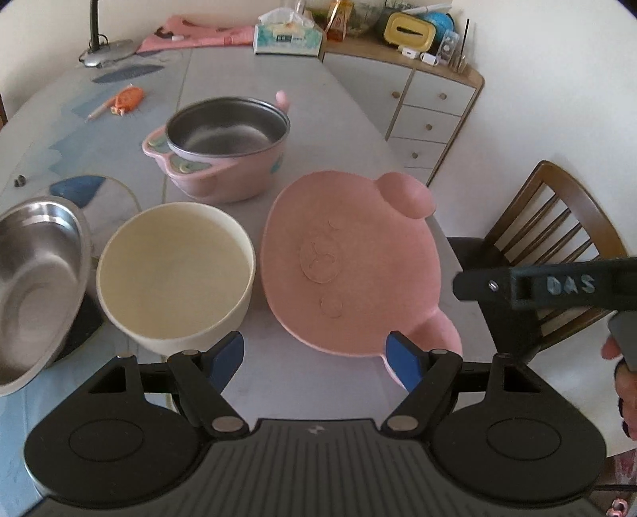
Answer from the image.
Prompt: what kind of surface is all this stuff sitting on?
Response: it's on a pale table with a rounded edge and some blue patterning.

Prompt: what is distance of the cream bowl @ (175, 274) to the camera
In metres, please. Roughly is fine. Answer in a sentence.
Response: The camera sees the cream bowl @ (175, 274) at a depth of 0.22 m.

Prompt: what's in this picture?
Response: a black gripper reaches over a table holding a pink plate with ears, a cream bowl, a metal bowl and a pink pot, with a wooden chair and a white cabinet nearby.

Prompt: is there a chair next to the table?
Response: yes, a wooden one on the right

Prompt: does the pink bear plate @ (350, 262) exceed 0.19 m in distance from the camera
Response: yes

